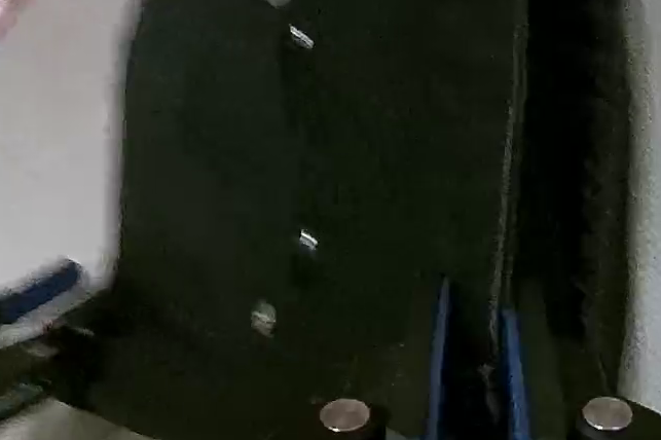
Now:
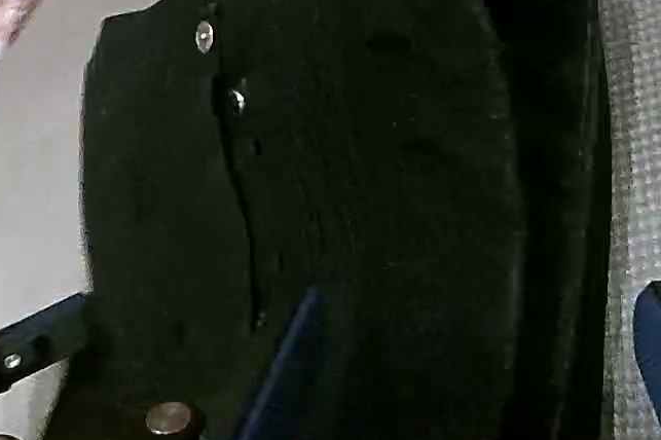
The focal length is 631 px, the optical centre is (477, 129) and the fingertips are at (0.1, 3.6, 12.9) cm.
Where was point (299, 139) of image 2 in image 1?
[358, 103]
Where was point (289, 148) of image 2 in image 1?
[347, 112]
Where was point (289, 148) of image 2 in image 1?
[347, 112]
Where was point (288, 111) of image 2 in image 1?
[348, 75]
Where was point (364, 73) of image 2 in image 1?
[421, 43]
